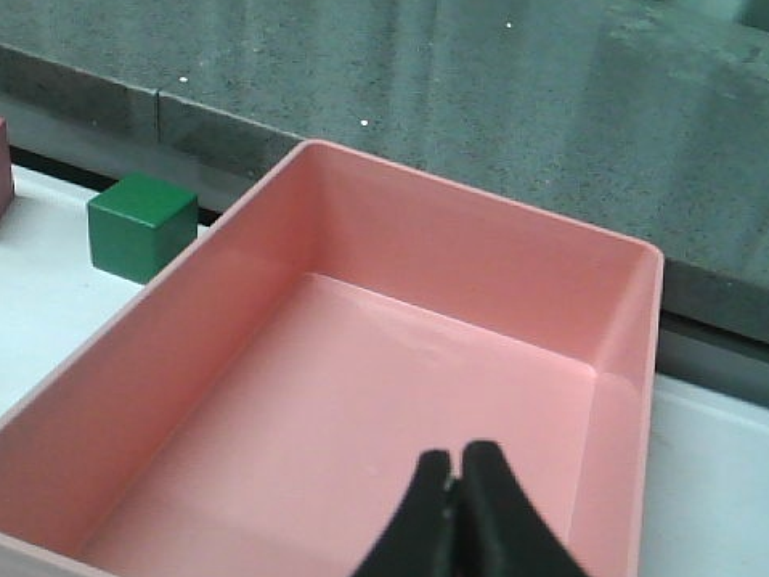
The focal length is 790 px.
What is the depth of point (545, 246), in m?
0.503
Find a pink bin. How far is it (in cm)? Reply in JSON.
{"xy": [347, 407], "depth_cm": 46.3}
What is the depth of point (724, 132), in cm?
70.0
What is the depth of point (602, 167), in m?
0.590
